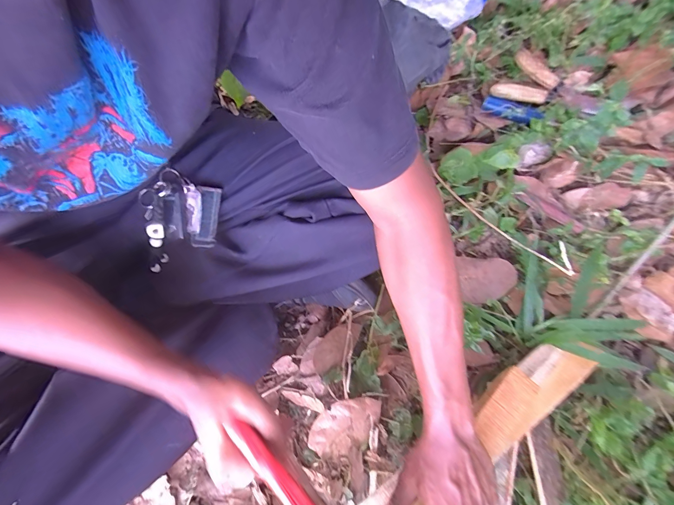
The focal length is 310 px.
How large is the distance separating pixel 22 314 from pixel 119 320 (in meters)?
0.07

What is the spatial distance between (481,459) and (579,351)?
0.21 meters

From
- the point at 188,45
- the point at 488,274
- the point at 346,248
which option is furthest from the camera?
the point at 488,274

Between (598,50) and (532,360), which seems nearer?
(532,360)

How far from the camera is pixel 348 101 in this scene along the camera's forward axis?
203 mm

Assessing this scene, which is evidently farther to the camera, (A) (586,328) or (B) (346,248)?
(A) (586,328)

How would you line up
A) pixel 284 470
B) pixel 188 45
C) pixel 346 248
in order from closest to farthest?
pixel 188 45 < pixel 284 470 < pixel 346 248

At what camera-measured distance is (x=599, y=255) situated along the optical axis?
1.415ft

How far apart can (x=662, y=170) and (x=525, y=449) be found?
18.41 inches

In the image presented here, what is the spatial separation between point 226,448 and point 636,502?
485mm

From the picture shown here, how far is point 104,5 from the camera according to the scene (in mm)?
165

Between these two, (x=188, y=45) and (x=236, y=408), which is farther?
(x=236, y=408)

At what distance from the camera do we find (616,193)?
48.8cm

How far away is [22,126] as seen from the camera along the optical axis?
0.19 meters

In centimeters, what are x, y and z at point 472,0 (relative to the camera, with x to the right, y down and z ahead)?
(24.0, -44.6, 54.4)

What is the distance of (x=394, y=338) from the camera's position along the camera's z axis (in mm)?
453

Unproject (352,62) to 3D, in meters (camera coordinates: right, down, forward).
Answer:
(0.010, -0.117, 0.188)

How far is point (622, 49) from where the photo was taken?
494mm

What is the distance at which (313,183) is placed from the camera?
359 millimetres

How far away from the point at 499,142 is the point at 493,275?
0.22 m

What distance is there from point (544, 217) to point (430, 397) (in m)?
0.36

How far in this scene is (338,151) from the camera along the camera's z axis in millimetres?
234

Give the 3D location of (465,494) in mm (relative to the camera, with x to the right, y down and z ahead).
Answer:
(125, 234, 297)
